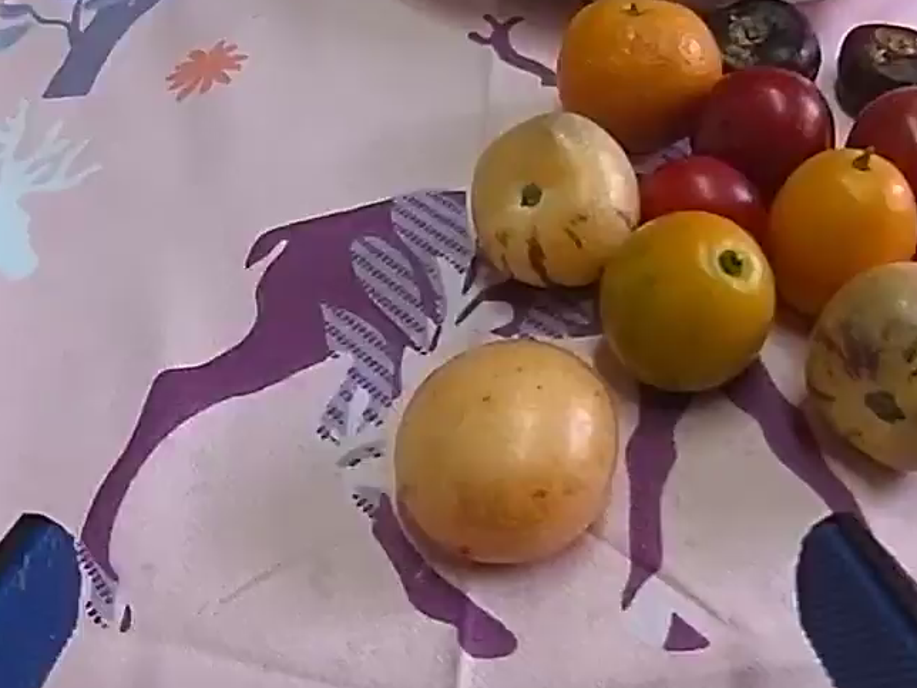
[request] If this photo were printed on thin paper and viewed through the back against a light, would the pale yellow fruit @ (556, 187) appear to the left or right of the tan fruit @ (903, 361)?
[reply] right
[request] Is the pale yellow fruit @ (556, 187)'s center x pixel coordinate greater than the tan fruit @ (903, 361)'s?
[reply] no
